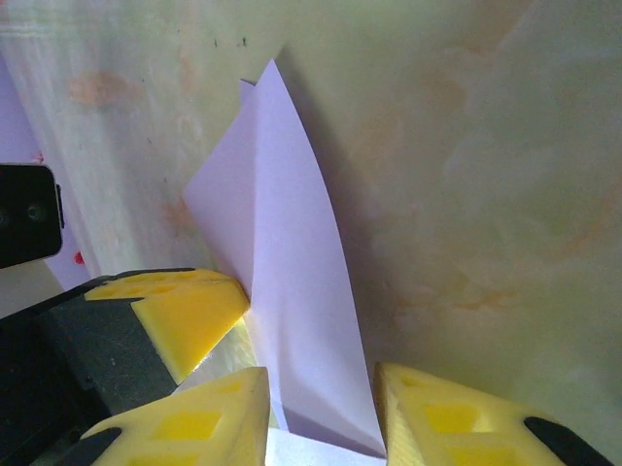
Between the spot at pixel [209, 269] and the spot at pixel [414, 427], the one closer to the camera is the spot at pixel [414, 427].
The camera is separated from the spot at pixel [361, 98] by 8 centimetres.
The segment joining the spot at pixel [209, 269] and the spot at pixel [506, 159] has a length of 15 centimetres.
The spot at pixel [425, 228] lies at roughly 8 centimetres from the camera.
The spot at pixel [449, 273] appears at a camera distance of 8 centimetres.
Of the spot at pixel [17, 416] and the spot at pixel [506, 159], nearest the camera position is the spot at pixel [506, 159].
